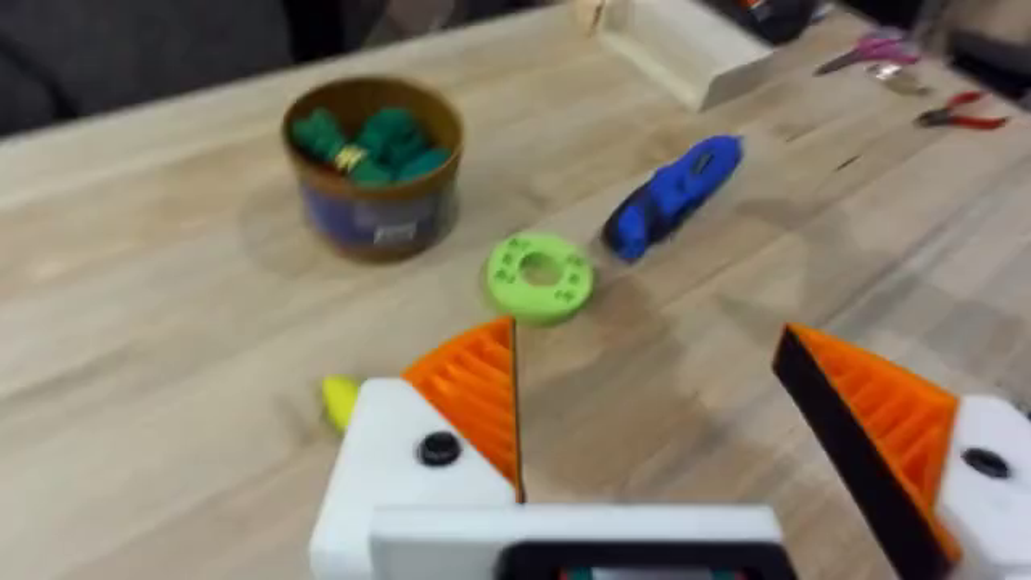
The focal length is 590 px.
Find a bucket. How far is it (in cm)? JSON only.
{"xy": [384, 223], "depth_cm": 44.5}
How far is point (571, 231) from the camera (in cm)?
54.6
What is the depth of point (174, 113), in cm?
57.4
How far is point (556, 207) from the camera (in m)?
0.563
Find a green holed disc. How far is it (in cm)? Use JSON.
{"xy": [538, 274], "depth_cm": 50.6}
